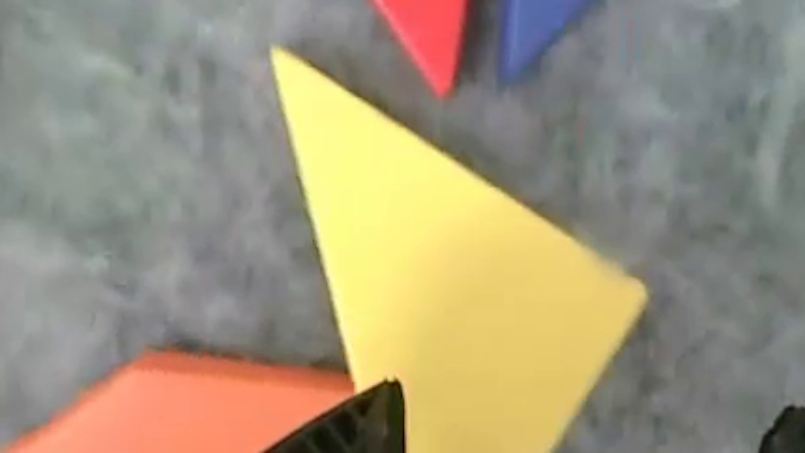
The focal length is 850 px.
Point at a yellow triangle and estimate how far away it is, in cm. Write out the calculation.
Pixel: (467, 300)
Endpoints: (345, 347), (628, 276)
Size in the image = sqrt((628 - 345)^2 + (347 - 276)^2) = 292 px
True size: about 4.7 cm
Distance = focal length * true size / size in the image = 850 * 4.7 / 292 = 13.7 cm
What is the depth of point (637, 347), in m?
0.152
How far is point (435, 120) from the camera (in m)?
0.137
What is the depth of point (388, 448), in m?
0.116
